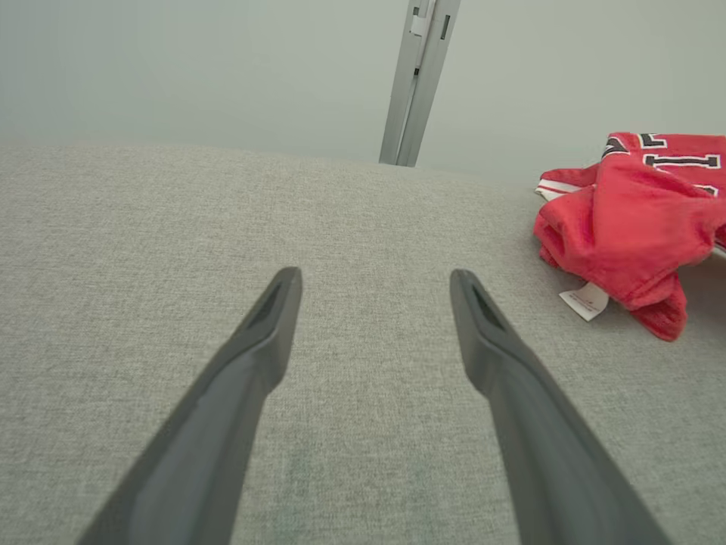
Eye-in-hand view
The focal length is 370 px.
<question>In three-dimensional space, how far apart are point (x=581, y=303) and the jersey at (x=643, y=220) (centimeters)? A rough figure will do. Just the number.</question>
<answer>6</answer>
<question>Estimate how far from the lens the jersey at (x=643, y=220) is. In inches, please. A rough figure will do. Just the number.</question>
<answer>9</answer>
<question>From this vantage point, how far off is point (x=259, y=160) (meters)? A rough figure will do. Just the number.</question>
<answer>0.36</answer>
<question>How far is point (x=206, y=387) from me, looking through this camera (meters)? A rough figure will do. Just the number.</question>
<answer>0.07</answer>
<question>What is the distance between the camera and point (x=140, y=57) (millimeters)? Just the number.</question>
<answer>557</answer>
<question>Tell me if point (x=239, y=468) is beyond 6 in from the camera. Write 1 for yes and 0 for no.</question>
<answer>0</answer>
